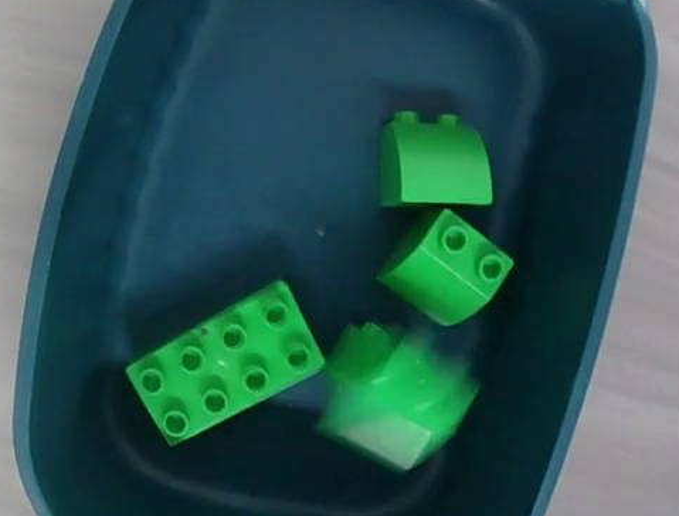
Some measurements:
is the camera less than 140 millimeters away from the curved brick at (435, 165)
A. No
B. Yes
A

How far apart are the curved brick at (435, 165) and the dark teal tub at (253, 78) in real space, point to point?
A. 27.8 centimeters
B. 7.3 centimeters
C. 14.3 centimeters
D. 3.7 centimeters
B

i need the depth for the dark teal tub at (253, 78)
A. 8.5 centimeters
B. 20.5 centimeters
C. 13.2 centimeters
B

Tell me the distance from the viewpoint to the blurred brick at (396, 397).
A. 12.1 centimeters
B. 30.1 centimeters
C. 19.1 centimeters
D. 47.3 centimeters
C

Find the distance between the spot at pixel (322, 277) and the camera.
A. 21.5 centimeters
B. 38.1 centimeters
A

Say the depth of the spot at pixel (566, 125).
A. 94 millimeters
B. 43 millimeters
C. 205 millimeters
C

